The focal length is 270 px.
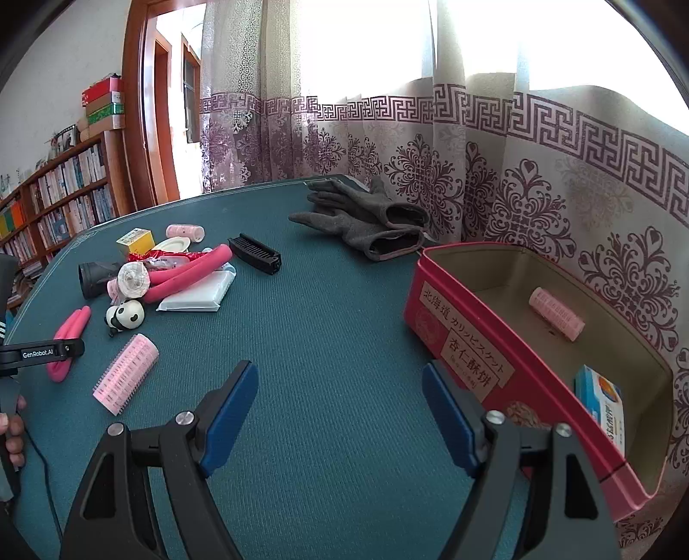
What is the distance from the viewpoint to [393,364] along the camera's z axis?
19.1 cm

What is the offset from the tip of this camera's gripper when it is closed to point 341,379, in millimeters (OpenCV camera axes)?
(0, 24, 52)

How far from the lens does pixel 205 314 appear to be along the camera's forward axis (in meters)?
0.233

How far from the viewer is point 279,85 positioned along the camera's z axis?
51.3 centimetres

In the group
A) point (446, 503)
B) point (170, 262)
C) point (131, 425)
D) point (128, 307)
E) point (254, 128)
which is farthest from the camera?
point (254, 128)

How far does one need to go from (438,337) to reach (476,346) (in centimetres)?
3.6

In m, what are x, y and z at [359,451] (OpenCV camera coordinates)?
(0.012, 0.093, 0.137)

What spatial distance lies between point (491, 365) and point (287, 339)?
6.05 inches

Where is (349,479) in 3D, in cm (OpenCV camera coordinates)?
(0.5, 10.4, 12.2)

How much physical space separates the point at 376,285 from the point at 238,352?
0.149m

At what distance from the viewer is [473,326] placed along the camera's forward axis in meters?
0.143

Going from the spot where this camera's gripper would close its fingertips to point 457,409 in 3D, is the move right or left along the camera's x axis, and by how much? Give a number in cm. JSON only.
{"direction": "right", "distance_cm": 3.8}

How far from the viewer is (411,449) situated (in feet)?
0.442

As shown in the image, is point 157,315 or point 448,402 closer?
point 448,402

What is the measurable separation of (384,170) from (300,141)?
0.299 metres

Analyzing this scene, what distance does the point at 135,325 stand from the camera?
0.691 feet

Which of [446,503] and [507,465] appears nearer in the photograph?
[507,465]

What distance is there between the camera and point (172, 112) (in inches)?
68.81

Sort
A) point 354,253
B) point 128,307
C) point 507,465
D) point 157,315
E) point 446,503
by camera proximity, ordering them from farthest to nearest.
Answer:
point 354,253 → point 157,315 → point 128,307 → point 446,503 → point 507,465

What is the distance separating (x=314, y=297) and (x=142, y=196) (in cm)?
158.7

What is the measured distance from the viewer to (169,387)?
166 mm

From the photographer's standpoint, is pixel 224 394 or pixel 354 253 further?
pixel 354 253

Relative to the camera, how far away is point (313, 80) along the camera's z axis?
1.693ft

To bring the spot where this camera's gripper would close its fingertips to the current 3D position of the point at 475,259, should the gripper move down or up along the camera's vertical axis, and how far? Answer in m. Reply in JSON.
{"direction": "up", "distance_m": 0.070}

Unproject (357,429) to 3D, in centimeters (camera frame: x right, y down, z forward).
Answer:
(1.1, 8.4, 14.9)

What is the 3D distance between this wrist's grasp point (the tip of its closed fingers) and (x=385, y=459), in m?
0.065

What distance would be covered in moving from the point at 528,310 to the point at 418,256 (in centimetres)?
14.8
